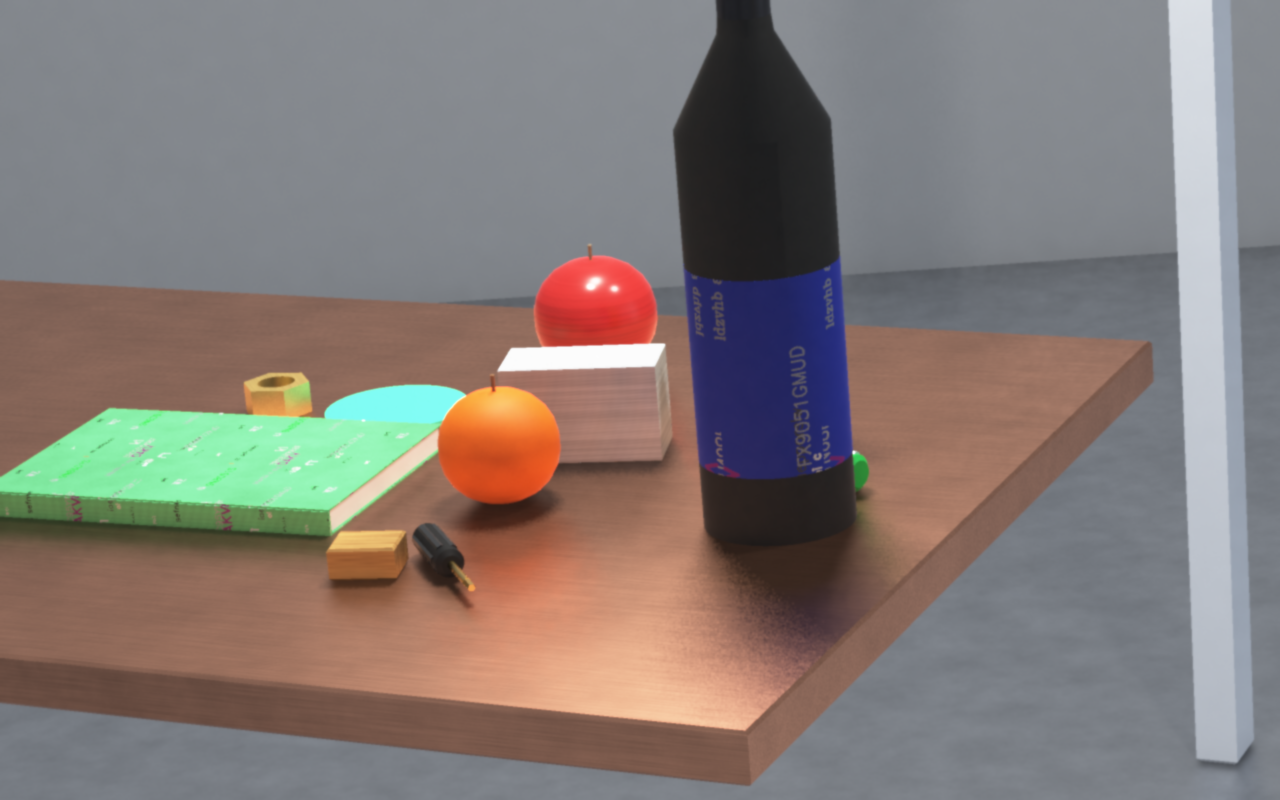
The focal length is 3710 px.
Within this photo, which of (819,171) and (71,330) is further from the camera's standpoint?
(71,330)

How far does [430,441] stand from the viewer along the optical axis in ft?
7.506

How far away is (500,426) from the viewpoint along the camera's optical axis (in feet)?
7.073

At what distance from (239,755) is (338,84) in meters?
1.668

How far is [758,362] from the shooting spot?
80.79 inches

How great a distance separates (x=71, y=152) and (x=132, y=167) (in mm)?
89

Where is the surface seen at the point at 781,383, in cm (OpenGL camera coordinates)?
(7.8, 0.9, -205.5)

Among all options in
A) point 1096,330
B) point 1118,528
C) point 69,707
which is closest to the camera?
point 69,707

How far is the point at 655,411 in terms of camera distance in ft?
7.333

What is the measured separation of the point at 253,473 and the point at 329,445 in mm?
61

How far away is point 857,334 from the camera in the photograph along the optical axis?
246.4 cm

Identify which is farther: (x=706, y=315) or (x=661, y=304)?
(x=661, y=304)

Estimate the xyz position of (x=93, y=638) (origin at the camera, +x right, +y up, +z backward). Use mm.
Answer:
(-299, -131, -2030)

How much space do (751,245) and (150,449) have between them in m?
0.463

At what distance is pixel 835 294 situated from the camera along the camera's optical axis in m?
2.065

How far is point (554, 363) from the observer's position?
224.6 cm

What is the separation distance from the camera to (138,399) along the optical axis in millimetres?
2453
